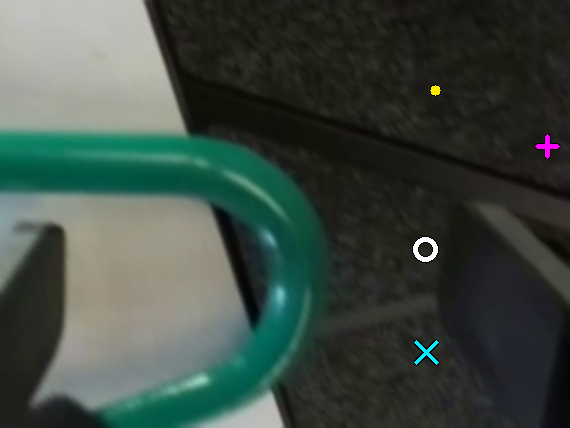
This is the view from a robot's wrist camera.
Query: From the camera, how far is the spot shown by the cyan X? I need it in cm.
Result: 107.2
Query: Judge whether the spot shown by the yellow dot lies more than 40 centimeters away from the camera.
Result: yes
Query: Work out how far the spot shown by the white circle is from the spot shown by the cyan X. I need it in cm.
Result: 11.7
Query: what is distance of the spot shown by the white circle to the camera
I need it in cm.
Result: 102.3
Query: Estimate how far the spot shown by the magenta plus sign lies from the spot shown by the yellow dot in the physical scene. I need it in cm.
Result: 12.3
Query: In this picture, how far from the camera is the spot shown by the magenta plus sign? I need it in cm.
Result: 100.0
